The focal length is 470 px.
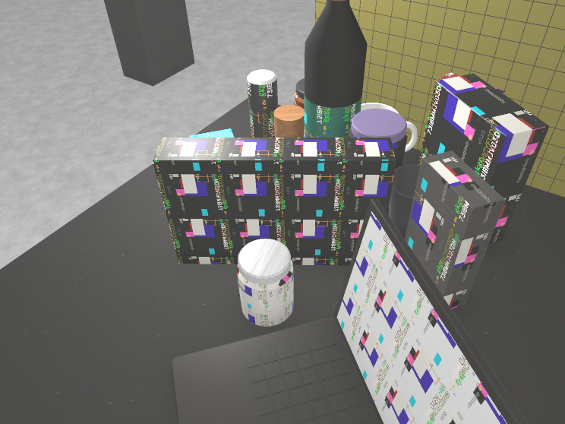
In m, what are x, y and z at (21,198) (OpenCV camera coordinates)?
(-0.964, -0.049, 1.733)

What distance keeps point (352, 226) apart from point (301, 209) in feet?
0.24

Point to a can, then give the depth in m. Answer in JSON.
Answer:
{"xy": [262, 102], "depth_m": 0.819}

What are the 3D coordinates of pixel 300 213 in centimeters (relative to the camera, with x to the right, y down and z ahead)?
(2.3, 0.1, 60.0)

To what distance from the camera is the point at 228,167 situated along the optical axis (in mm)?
555

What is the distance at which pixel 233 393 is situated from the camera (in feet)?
1.70

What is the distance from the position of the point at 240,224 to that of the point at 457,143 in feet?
1.03

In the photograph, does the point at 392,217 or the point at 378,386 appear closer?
the point at 378,386

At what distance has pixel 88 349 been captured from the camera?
576 millimetres

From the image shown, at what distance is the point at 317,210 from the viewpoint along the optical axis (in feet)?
1.95

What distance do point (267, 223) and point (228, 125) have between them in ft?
1.28

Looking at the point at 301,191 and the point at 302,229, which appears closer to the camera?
the point at 301,191

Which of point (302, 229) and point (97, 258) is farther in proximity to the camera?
point (97, 258)

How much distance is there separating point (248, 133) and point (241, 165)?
0.39 meters

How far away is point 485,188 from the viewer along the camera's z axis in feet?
1.65

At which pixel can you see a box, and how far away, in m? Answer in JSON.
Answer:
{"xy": [271, 194], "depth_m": 0.580}

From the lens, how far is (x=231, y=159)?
55.0cm

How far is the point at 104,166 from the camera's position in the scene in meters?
1.87

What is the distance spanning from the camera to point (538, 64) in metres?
0.93
